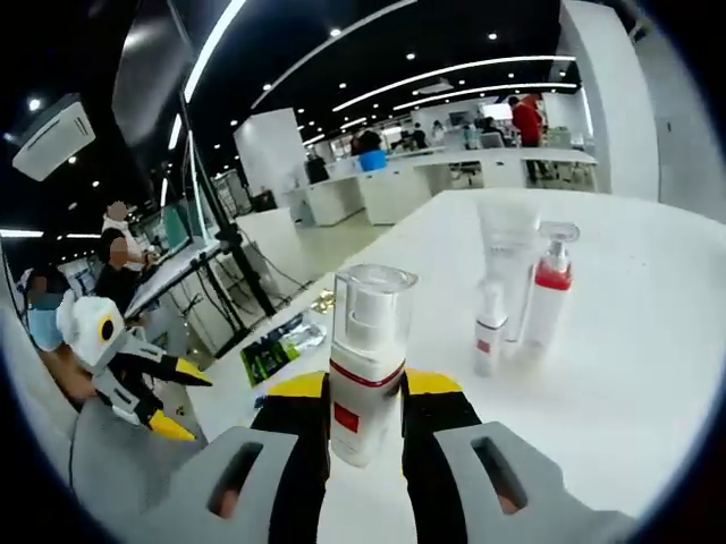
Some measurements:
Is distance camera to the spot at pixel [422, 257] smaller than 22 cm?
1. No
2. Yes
1.
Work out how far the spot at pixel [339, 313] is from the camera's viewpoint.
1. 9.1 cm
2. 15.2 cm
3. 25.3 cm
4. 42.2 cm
1.
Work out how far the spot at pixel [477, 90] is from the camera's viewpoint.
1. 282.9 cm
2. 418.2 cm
2.
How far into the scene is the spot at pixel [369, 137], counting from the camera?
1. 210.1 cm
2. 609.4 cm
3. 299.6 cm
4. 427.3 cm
4.
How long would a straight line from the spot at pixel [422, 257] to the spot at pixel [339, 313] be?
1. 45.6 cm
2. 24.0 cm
1.
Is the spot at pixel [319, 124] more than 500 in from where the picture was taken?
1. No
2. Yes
1.
